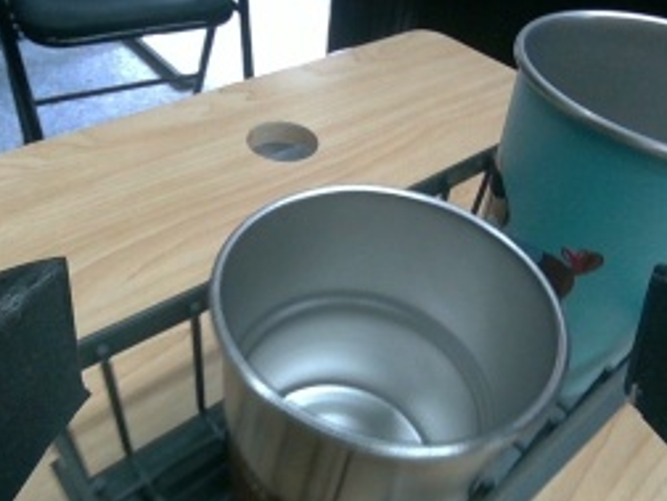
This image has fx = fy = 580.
**Tell which is farther away: the spot at pixel (104, 409) or the steel cup located at (387, 385).**
spot at pixel (104, 409)

**Find the depth of the teal cup located at (649, 170). (Unit: mm) Digits only.**
137

**Compared with the spot at pixel (334, 107), is the basket located at (138, 491) farther from the camera? True or false?**
false

**Relative to the camera, is the spot at pixel (19, 210) nearer than the spot at pixel (213, 54)? True or false?**
true

**Please report the distance between the lens and the spot at pixel (453, 459). (Unit: mm) Digits only.**
102

**The basket located at (138, 491) to the teal cup located at (649, 170), how far (mm)? Digits only.**
169

**Please tell me whether the spot at pixel (530, 414) or the spot at pixel (464, 11) is farther from the camera.**
spot at pixel (464, 11)

**Can you measure the steel cup located at (387, 385) to the spot at pixel (530, 414) (mm)? Digits only.**
91

